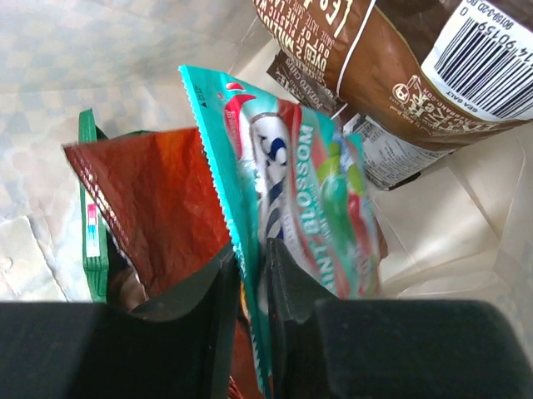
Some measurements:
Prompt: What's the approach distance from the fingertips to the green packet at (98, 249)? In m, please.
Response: 0.012m

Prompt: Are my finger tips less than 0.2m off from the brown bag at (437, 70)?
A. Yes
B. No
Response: A. Yes

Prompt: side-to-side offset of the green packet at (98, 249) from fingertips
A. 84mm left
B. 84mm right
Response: A. 84mm left

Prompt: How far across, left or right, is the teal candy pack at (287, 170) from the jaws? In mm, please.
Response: 16mm right

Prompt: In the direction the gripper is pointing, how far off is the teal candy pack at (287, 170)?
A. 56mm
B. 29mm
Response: B. 29mm

